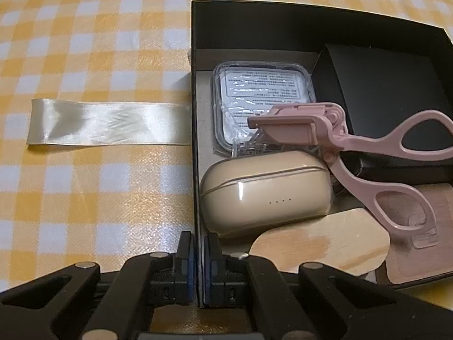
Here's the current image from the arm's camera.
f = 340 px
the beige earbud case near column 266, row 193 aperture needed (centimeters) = 4
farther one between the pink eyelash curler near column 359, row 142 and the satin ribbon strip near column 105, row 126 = satin ribbon strip
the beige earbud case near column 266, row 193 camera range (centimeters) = 17
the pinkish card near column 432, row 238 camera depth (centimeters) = 18
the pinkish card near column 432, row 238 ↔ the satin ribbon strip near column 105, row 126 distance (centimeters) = 23
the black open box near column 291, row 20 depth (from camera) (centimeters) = 21
